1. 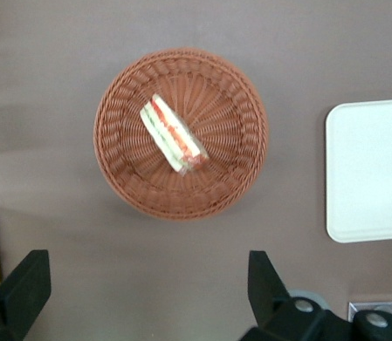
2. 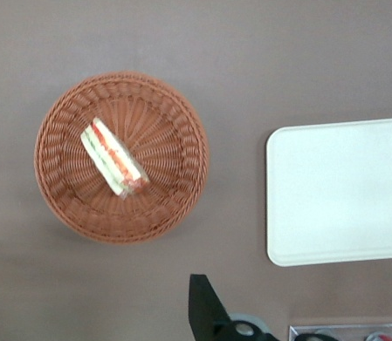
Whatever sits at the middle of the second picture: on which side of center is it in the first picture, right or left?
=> right
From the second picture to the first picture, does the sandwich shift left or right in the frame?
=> right
